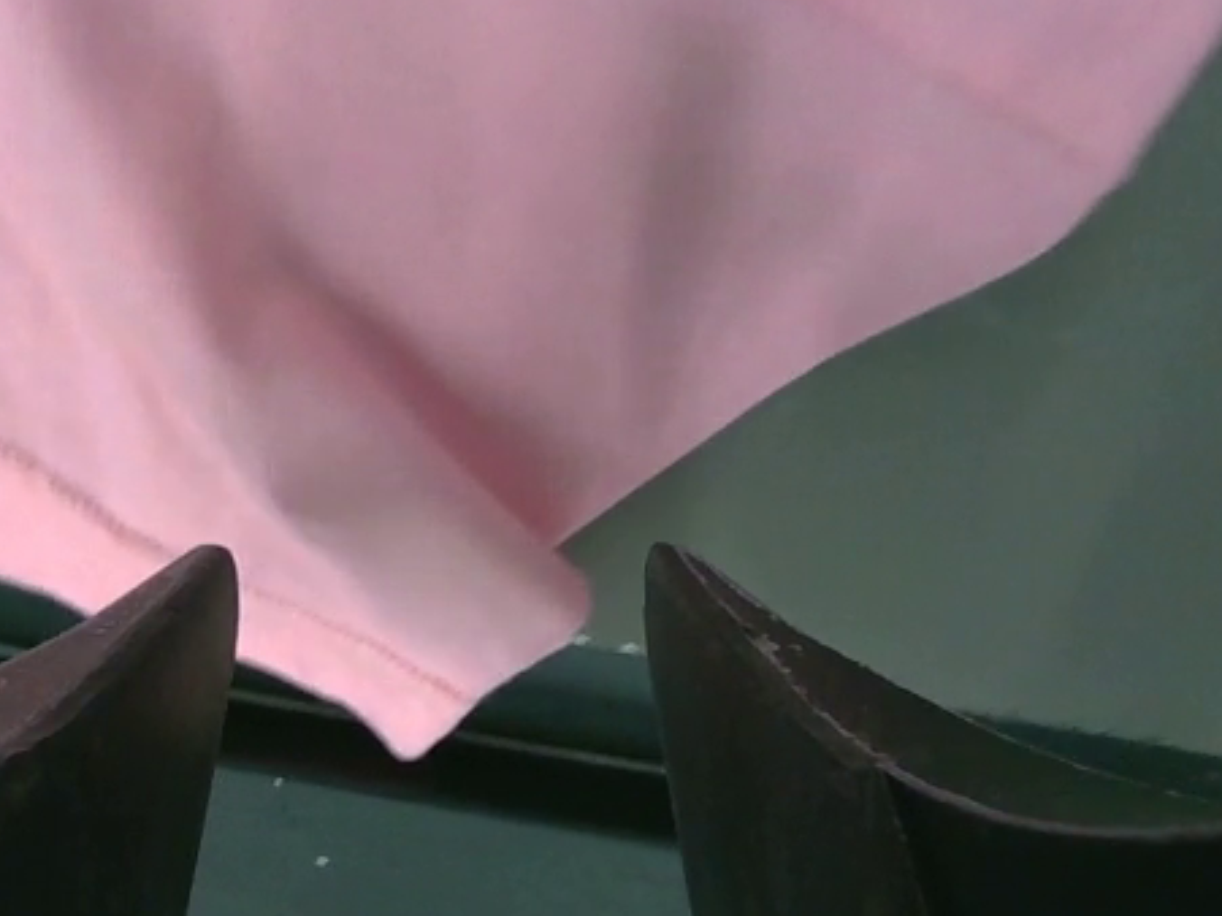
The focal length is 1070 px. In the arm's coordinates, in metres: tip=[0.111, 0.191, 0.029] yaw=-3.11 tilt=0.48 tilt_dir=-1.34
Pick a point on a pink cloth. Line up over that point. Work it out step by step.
Pink cloth: at (312, 166)
Going straight down, the gripper lands at: (454, 497)
Error right in the image ≈ -0.020 m
Error up in the image ≈ 0.052 m
Image right, in the arm's axes = (cos(yaw), sin(yaw)) = (cos(-3.11), sin(-3.11)) = (-1.000, -0.032)
Image up, in the arm's axes = (-sin(yaw), cos(yaw)) = (0.032, -1.000)
Move = error right × image right + error up × image up = -0.020 × (-1.000, -0.032) + 0.052 × (0.032, -1.000) = (0.022, -0.051) m
New position = tip + move = (0.111, 0.191) + (0.022, -0.051) = (0.133, 0.140) m
Distance to move = √(0.022² + (-0.051)²) = 0.056 m
Lined up to begin with (within 0.02 m)? 0.056 ≥ 0.02, so no
